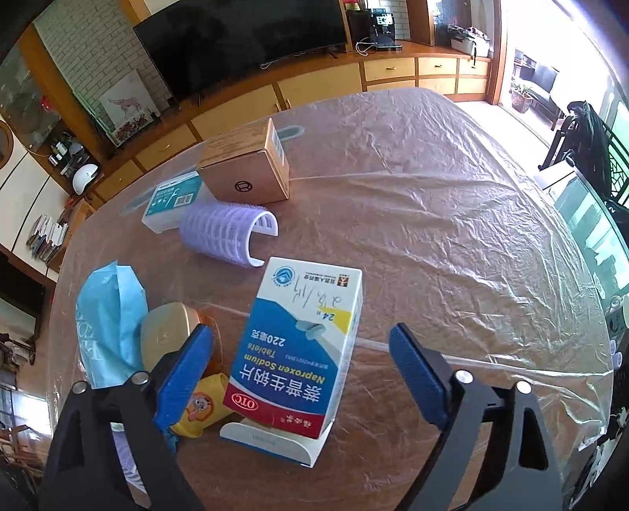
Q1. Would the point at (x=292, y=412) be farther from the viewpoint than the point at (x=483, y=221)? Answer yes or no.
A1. No.

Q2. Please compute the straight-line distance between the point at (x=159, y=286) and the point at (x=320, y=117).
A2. ~25.6 cm.

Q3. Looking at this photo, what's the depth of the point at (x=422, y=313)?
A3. ~13.4 cm.

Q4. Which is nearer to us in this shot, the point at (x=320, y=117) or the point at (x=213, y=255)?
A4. The point at (x=213, y=255).

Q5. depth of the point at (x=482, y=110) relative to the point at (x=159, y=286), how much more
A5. ~116.9 cm.

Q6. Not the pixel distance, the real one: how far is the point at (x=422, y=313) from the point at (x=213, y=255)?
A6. ~15.0 cm.

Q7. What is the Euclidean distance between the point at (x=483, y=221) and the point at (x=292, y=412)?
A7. ~18.4 cm.

